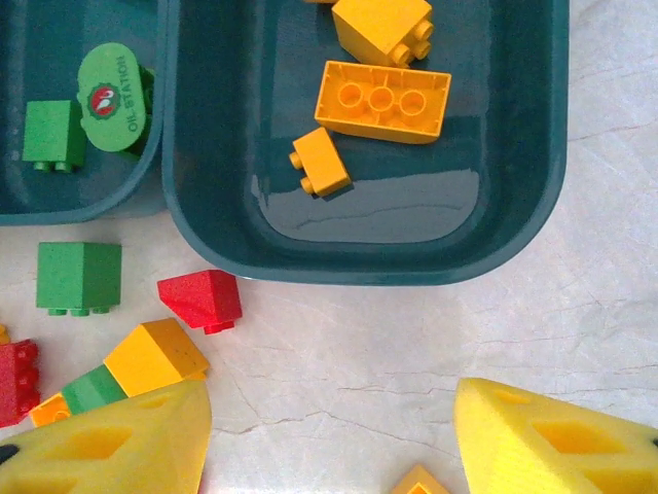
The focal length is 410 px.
[request] Approaching the red wedge-shaped brick near x=200, y=298 to sweep it apart from the green brick near x=51, y=135: come at it from the right or left, in camera terms?
[reply] left
[request] If the picture were mirrored top-to-bottom, would the green cube near x=77, y=276 then sit nearer the bottom edge than the green brick near x=51, y=135?
[reply] no
[request] Before grasping, the arm should get the green brick near x=51, y=135 into the image centre. Should the camera yaw right or left?
[reply] left
[request] If the gripper and the green cube near x=77, y=276 were listed in the camera's left-to-right order, would the green cube near x=77, y=276 come first?
[reply] yes
[request] From the camera's view, which way, left or right, would the red wedge-shaped brick near x=200, y=298 need to slide to meet the gripper?
[reply] right
